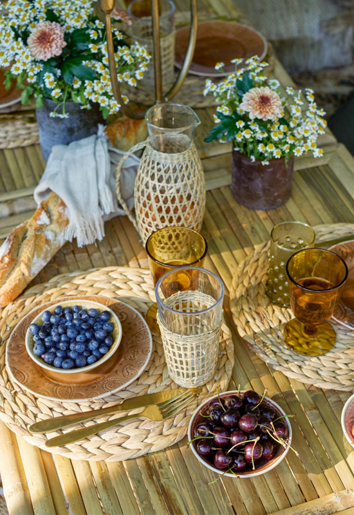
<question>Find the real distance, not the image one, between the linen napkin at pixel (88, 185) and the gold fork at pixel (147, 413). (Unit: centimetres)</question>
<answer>About 43 centimetres</answer>
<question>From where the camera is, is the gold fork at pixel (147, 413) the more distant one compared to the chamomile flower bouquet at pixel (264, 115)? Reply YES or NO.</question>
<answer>NO</answer>
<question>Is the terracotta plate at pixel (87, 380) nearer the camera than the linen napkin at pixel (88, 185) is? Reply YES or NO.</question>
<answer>YES</answer>
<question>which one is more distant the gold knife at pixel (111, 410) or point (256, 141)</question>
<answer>Point (256, 141)</answer>
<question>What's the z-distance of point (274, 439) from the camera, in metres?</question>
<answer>About 1.11 metres</answer>
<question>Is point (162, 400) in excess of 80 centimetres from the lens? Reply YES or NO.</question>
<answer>YES</answer>
